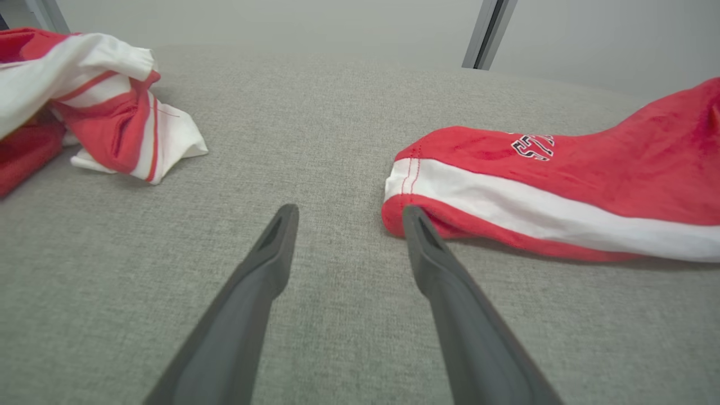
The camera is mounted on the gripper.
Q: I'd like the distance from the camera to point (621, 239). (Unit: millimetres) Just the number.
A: 139
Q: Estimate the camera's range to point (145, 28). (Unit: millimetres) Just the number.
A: 644
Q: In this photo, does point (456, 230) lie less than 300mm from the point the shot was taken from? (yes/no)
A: Yes
